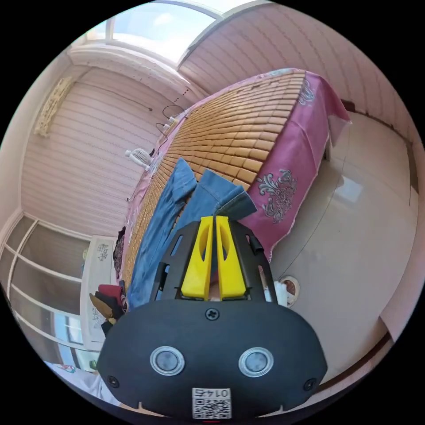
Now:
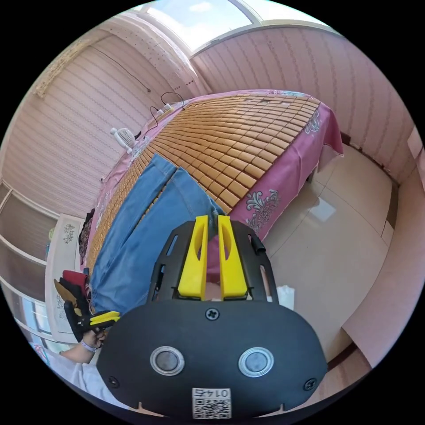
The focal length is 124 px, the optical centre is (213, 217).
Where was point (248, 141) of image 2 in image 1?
[247, 128]
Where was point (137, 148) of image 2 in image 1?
[154, 164]
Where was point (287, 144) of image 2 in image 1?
[285, 119]
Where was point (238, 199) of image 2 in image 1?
[249, 185]
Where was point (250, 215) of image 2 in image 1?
[265, 200]
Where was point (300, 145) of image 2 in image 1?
[299, 117]
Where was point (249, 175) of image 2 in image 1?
[255, 160]
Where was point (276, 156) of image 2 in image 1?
[276, 134]
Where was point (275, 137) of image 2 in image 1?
[272, 116]
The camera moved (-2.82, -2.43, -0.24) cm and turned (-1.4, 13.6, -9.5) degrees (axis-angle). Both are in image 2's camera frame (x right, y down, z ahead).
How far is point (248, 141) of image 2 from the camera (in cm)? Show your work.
Same point in image 1: (247, 128)
Lens distortion: too large to triangulate
Depth ≈ 27.5 cm
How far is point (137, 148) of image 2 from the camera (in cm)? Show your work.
Same point in image 1: (154, 164)
Lens distortion: too large to triangulate
Depth ≈ 89.5 cm
